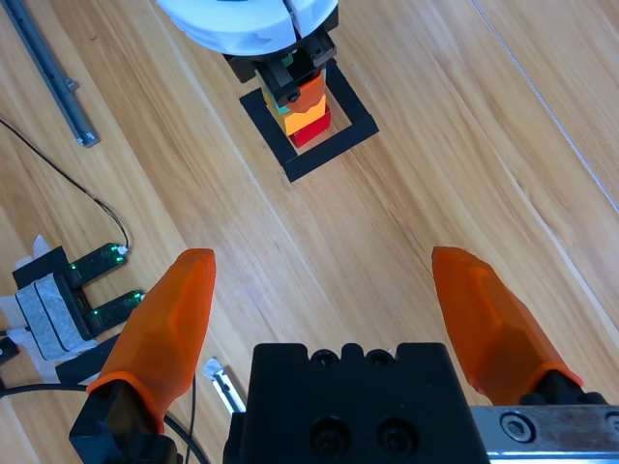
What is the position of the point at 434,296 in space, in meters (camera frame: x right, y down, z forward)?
(0.120, 0.054, 0.363)

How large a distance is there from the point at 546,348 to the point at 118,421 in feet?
0.33

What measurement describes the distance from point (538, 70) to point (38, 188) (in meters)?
0.52

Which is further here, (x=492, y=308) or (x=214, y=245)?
(x=214, y=245)

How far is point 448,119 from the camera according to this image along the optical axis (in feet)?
1.23

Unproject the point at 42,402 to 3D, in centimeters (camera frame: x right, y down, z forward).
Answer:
(-25.9, 15.7, 36.3)

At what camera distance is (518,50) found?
378 millimetres

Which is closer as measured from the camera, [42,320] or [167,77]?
[42,320]

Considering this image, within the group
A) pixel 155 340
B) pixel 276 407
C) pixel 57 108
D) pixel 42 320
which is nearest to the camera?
pixel 276 407

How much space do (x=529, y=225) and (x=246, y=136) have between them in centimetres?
29.1

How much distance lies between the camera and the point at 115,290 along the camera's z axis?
37.0cm

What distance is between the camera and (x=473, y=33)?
381 mm

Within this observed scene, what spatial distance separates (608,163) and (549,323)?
6.57 inches

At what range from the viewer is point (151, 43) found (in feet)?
1.27

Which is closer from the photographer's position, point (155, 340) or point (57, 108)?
point (155, 340)

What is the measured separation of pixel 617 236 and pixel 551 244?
0.209ft

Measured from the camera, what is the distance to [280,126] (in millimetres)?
373

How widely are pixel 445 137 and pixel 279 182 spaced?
0.17 meters

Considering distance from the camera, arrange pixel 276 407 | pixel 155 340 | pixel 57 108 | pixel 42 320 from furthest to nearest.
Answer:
1. pixel 57 108
2. pixel 42 320
3. pixel 155 340
4. pixel 276 407

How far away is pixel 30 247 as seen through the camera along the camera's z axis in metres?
0.38

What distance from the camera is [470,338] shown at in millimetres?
114

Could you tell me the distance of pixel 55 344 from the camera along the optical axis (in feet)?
1.14

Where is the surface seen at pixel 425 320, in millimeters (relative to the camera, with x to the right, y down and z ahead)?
(110, 77, 361)
